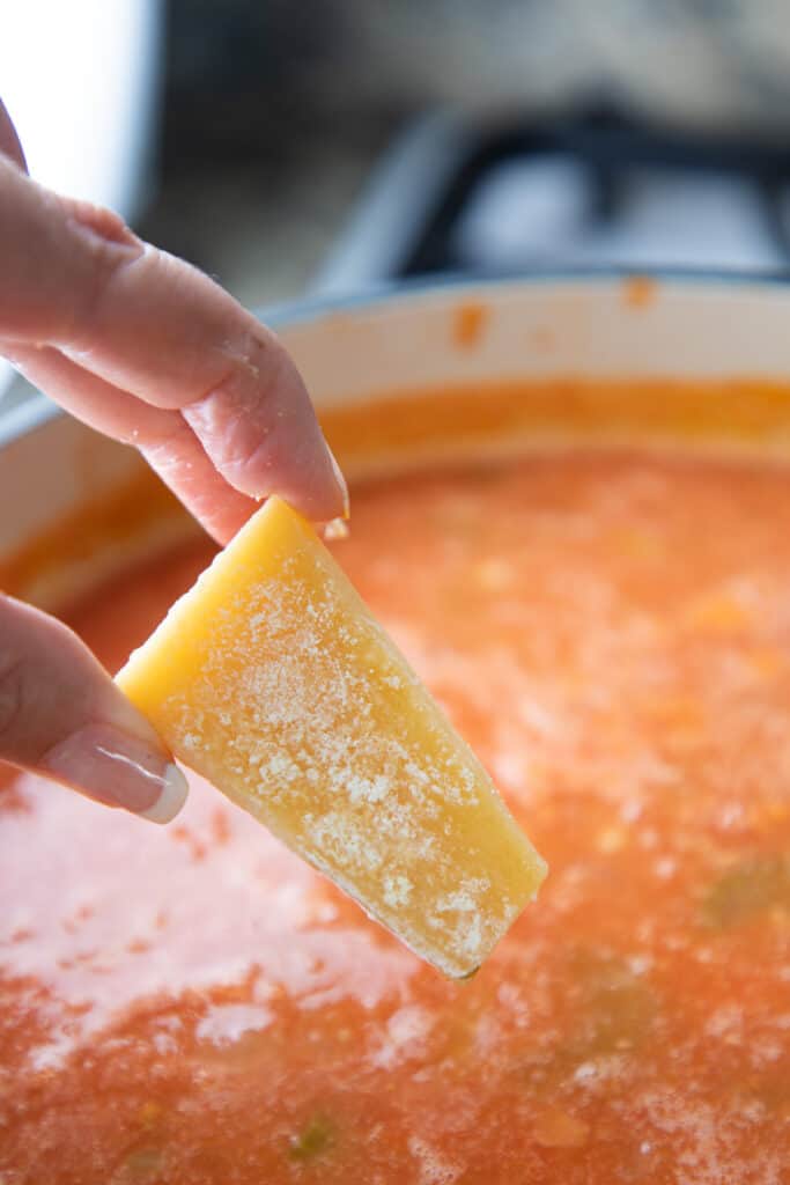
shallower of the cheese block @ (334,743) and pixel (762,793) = cheese block @ (334,743)
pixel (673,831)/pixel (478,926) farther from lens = pixel (673,831)
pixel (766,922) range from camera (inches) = 12.2
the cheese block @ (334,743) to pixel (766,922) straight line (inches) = 3.2
